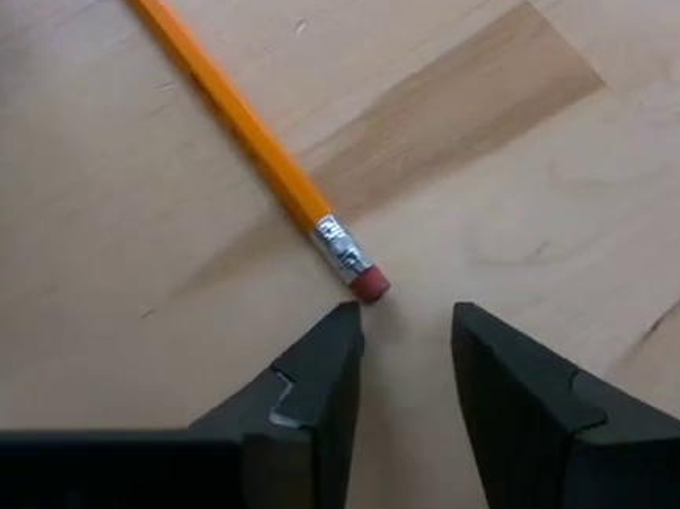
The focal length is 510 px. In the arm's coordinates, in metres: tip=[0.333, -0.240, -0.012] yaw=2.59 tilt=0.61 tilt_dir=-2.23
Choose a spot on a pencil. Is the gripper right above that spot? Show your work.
Pencil: pixel (292, 187)
Spot straight below the gripper: (414, 330)
Offset right in the image ≈ -0.026 m
Offset up in the image ≈ 0.030 m
Image right, in the arm's axes = (cos(yaw), sin(yaw)) = (cos(2.59), sin(2.59)) = (-0.852, 0.524)
Image up, in the arm's axes = (-sin(yaw), cos(yaw)) = (-0.524, -0.852)
Move = offset right × image right + offset up × image up = -0.026 × (-0.852, 0.524) + 0.030 × (-0.524, -0.852) = (0.006, -0.039) m
Goal = tip + move = (0.333, -0.240) + (0.006, -0.039) = (0.339, -0.279) m
Distance to move = √(0.006² + (-0.039)²) = 0.039 m
Lined up (within 0.02 m)? 0.039 ≥ 0.02, so no
